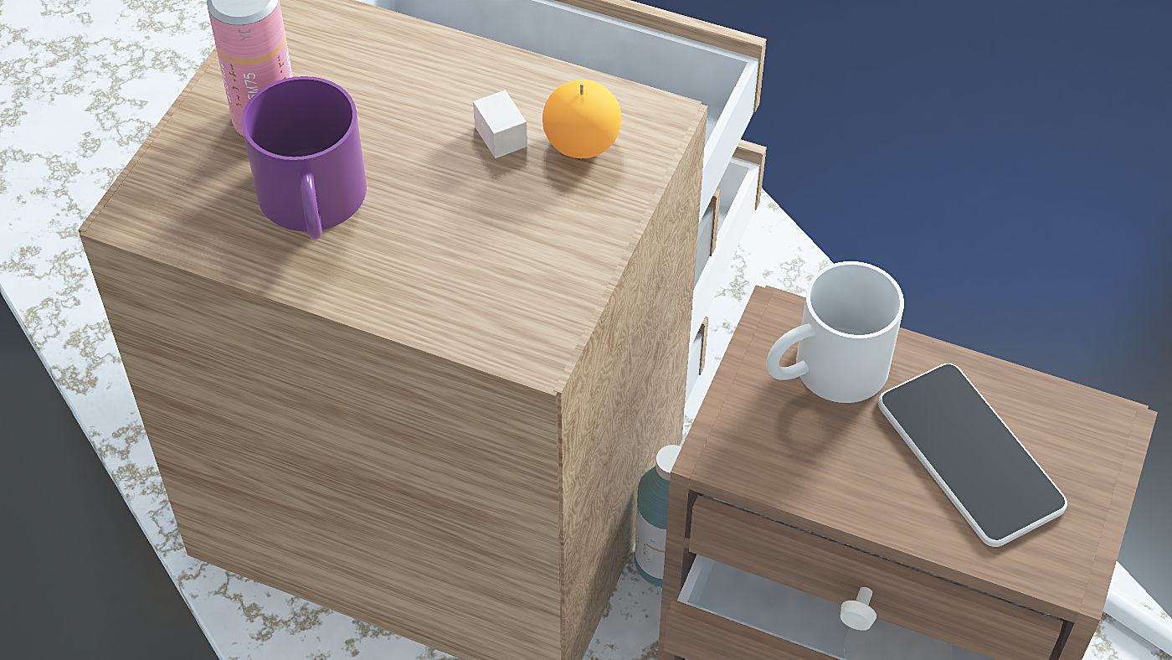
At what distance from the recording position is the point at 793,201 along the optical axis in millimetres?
3250

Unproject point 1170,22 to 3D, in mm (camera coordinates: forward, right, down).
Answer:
(3521, 1111, -584)

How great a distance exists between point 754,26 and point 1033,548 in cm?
225.6

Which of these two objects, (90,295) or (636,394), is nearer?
(636,394)

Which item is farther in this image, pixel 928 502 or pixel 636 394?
pixel 636 394

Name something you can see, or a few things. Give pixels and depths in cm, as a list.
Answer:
- phone [972, 455]: 142.1 cm

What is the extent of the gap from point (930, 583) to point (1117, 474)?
0.173 meters

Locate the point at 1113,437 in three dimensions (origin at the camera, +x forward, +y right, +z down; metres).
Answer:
(1.441, 0.410, 0.084)

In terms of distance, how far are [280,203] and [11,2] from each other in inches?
40.85

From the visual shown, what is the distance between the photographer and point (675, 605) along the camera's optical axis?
147.1 cm

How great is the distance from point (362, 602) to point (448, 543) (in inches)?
7.79

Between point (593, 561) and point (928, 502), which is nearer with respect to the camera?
point (928, 502)

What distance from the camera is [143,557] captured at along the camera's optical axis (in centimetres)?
281.8

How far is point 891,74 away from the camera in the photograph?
11.274 feet

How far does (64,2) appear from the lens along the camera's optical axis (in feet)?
7.427

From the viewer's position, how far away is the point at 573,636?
1652 millimetres

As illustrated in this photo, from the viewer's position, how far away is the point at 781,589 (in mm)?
1556

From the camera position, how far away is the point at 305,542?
167.1 centimetres
